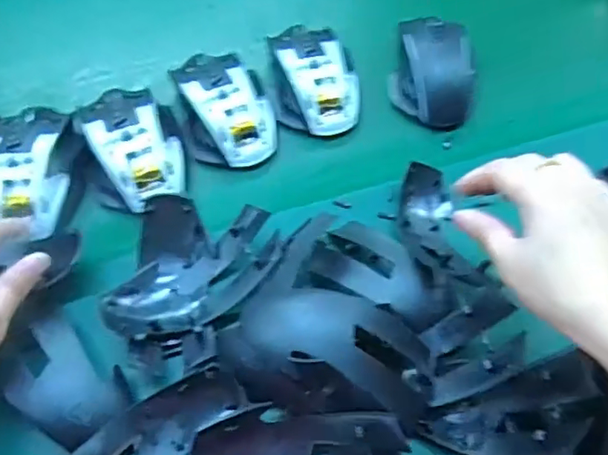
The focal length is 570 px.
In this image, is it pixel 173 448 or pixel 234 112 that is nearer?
pixel 173 448

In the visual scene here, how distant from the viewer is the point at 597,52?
543 millimetres

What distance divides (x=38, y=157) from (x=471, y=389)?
338mm

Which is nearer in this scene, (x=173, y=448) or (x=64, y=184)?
(x=173, y=448)

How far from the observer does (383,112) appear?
487mm

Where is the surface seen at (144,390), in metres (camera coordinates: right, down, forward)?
(-0.098, 0.101, 0.360)

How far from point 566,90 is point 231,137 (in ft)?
1.049

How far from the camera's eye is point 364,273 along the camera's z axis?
37.9cm

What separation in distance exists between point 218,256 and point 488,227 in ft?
0.602

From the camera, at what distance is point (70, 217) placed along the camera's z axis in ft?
1.412

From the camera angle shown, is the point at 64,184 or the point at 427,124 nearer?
the point at 64,184

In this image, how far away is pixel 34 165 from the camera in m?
0.422

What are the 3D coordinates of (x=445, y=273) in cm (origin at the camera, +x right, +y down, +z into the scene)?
(9.4, 3.1, 37.7)

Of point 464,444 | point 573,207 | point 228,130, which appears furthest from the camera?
point 228,130

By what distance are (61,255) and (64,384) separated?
10.0 cm

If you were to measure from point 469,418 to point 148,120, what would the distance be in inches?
12.05

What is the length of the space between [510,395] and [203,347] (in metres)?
0.188

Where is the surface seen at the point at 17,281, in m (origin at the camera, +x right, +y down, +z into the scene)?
(-0.174, 0.033, 0.359)

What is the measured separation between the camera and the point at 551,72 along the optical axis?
0.542 meters

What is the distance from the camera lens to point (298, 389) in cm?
33.1

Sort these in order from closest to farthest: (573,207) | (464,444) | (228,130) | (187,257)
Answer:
(573,207), (464,444), (187,257), (228,130)

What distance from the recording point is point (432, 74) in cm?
46.5

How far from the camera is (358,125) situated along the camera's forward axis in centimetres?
48.5
